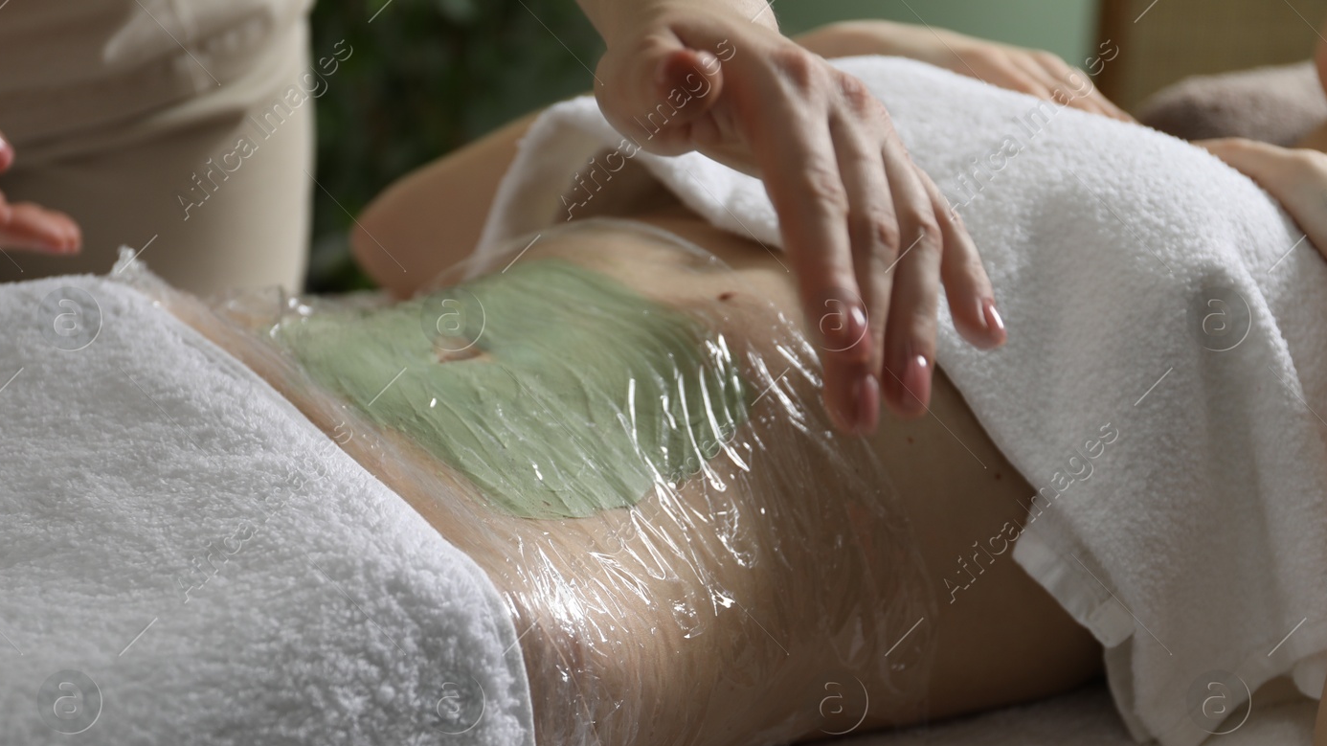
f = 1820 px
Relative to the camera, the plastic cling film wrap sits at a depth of 797 millimeters.
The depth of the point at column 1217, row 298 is 859 millimeters.
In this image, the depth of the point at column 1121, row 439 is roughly 854 millimeters.
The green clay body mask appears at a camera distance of 836 millimeters.
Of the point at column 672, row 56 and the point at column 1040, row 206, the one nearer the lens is the point at column 672, row 56.
